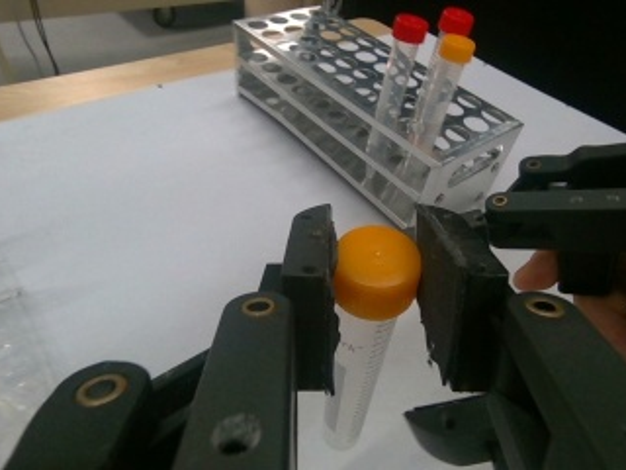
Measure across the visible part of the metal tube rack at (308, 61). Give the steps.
True size ≈ 25.6 cm
Edges: (237, 46), (487, 189)
Size in pixels = √((487 − 237)² + (189 − 46)²) = 288 px
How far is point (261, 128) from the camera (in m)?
0.393
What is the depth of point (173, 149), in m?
0.355
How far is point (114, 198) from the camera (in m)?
0.307
